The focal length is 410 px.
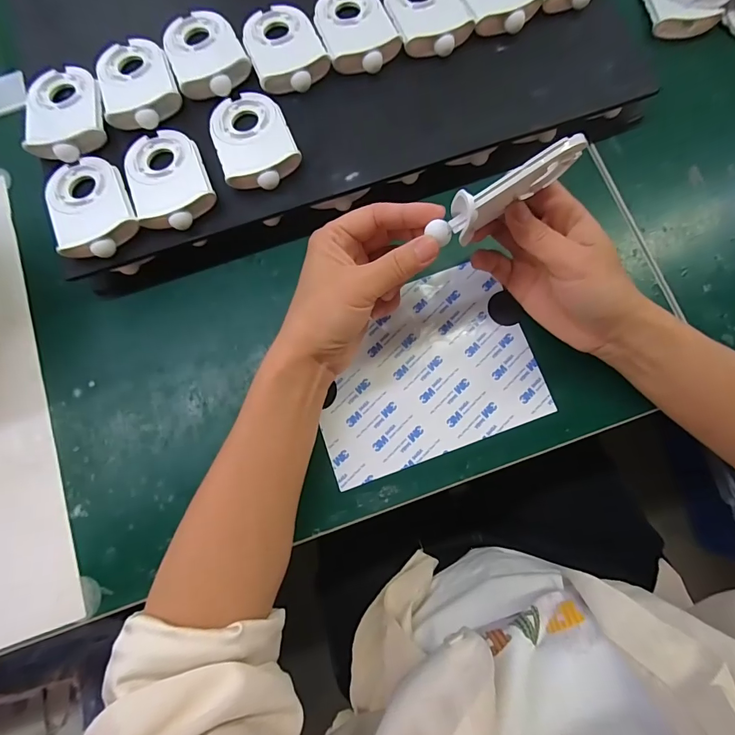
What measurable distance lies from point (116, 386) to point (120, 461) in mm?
60

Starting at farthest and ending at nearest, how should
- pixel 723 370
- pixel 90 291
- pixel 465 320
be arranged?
pixel 90 291, pixel 465 320, pixel 723 370

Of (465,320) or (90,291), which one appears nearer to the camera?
(465,320)

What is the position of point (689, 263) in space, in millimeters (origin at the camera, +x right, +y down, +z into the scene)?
(263, -85, 320)

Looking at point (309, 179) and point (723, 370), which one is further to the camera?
point (309, 179)

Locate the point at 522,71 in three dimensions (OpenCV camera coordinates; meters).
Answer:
(0.131, -0.248, 0.338)

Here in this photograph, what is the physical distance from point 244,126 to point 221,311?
0.148 m

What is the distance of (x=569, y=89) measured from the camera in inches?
12.84

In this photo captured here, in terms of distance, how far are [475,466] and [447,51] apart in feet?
1.090

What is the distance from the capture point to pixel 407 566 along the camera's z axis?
1.496 ft

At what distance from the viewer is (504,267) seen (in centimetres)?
29.8

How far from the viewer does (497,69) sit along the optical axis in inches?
13.34

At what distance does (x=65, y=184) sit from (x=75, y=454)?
0.687 feet

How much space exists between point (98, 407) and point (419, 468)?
0.257 m

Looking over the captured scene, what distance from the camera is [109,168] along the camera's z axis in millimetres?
341

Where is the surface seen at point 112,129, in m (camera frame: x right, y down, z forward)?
(-0.203, -0.192, 0.350)

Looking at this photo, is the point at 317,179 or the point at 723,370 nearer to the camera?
the point at 723,370

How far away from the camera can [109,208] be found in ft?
1.066

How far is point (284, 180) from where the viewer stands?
0.329 meters

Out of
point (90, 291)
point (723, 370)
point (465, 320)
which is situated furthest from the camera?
point (90, 291)

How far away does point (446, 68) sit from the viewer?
340 millimetres

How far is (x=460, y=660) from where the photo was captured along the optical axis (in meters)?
0.242

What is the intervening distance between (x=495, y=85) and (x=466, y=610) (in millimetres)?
463
